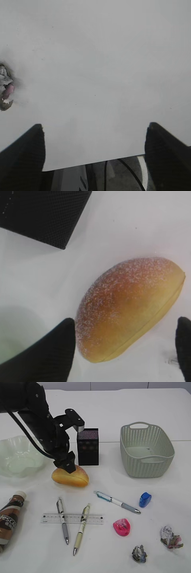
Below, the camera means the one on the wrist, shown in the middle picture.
Vertically, in the tool's frame, how far is it from the tool tip's line to the bread at (130, 306)? Answer: 0.3 cm up
What's the horizontal offset of the bread at (130, 306) from the tool tip in this view? Answer: 0.4 cm to the right
how far forward must the claw go to be level with the bread at (130, 306) Answer: 2.6 cm
